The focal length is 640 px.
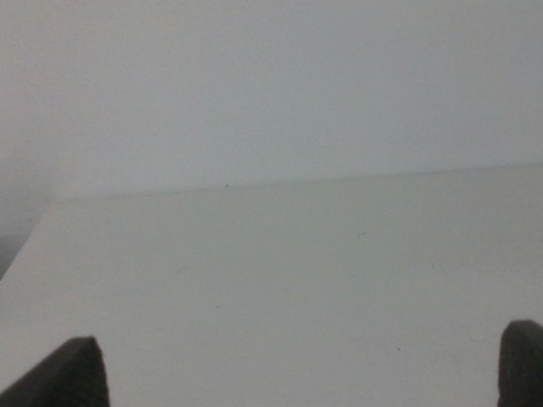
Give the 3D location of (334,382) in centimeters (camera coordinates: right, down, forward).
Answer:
(3.8, 10.9, 39.1)

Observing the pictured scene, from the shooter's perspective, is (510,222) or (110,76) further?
(110,76)

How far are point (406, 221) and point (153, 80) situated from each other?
27.3 cm

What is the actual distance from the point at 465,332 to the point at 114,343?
9.30 inches

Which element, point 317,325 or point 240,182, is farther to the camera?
point 240,182

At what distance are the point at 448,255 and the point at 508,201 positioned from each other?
0.12 m

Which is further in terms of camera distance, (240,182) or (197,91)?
(240,182)

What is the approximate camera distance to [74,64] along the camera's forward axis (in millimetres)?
612

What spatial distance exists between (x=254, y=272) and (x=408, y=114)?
239 mm

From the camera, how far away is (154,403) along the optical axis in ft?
1.26

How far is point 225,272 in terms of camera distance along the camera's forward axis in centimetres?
51.8

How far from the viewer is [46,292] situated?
0.51 m

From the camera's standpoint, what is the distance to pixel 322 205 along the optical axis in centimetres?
62.5

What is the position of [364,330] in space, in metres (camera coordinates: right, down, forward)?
(0.062, 0.086, 0.433)

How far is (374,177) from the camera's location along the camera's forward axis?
669mm

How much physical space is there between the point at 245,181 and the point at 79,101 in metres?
0.18

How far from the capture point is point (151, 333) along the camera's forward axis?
45.1cm

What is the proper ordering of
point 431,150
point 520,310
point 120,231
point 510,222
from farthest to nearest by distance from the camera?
point 431,150 > point 120,231 > point 510,222 > point 520,310

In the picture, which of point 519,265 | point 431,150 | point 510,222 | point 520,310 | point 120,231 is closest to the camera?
point 520,310

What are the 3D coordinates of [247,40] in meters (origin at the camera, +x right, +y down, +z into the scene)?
(-0.022, -0.152, 0.605)

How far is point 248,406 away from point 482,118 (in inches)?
15.68

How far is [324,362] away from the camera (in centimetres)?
40.8

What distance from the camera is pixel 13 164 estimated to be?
0.65 meters
